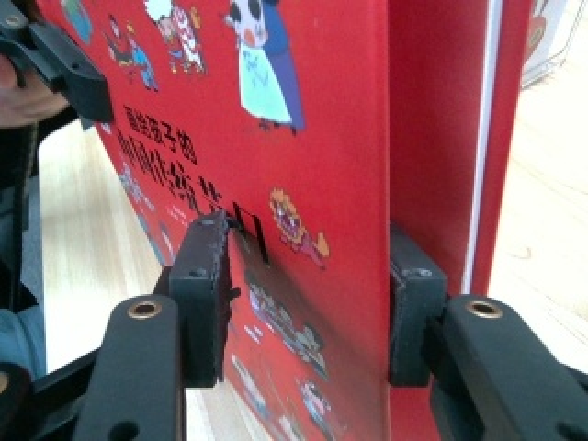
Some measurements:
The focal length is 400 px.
Input: Less than 30 cm from the camera: is that where point column 63, row 192 is? Write 1 for yes and 0 for no.
Output: 0
Input: What is the distance between the camera and the book at column 327, row 138? No need to be exact. Answer in a sentence.
Output: The estimated depth of the book at column 327, row 138 from the camera is 6 cm.
Input: What's the distance between the book at column 327, row 138 and point column 294, row 355? No need to be exact. Answer in a sentence.
Output: The estimated distance from point column 294, row 355 to the book at column 327, row 138 is 9 cm.
Input: How far would I have to move to get from point column 226, row 98 to point column 100, row 333 in a straight line? No need to be exact. Answer in a sentence.
Output: The vector from point column 226, row 98 to point column 100, row 333 has a length of 29 cm.
